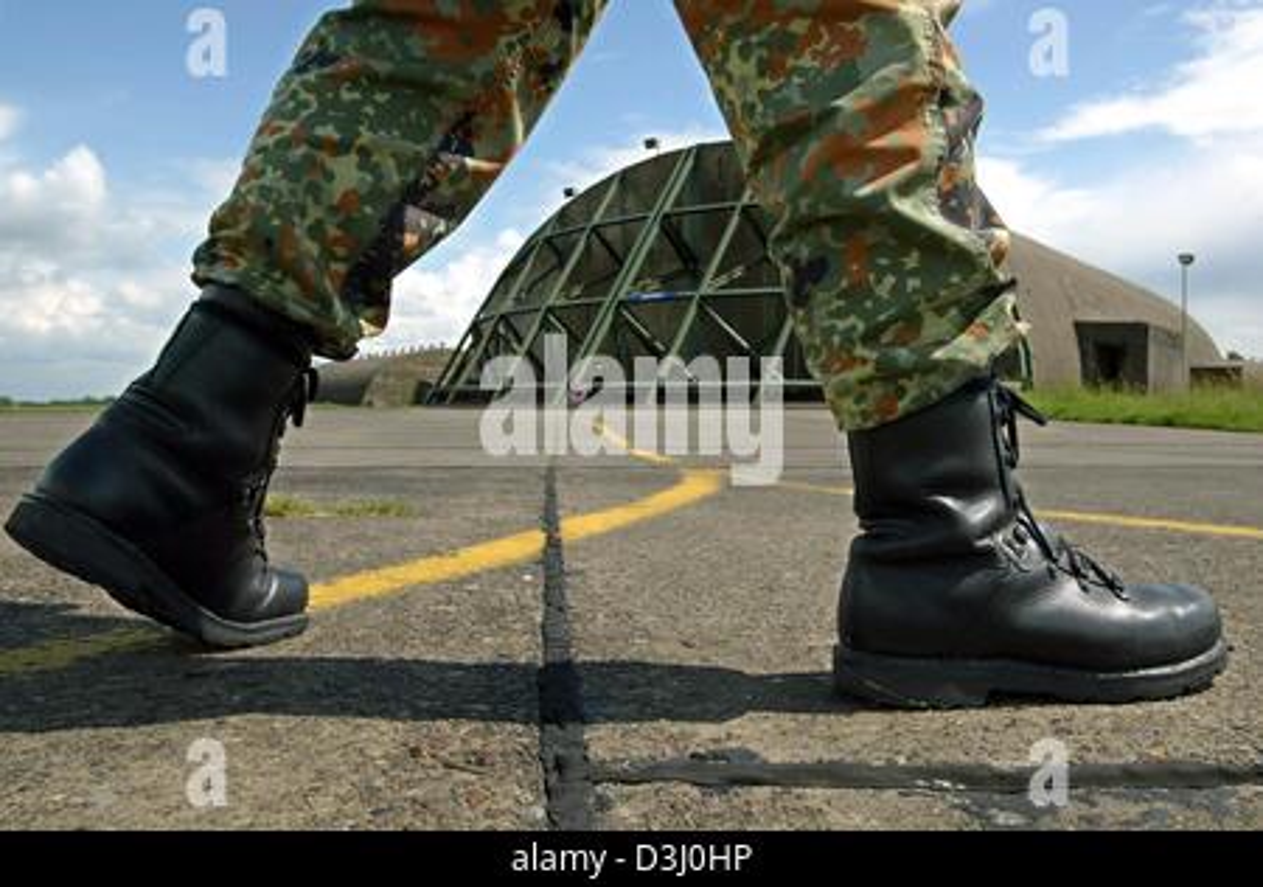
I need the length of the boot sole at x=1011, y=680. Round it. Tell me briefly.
Judging from the image, the boot sole at x=1011, y=680 is about 0.3 m long.
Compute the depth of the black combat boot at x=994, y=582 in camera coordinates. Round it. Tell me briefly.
Along the camera's viewing axis, the black combat boot at x=994, y=582 is 1.6 m out.
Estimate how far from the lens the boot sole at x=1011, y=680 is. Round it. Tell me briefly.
The boot sole at x=1011, y=680 sits 1.5 m from the camera.
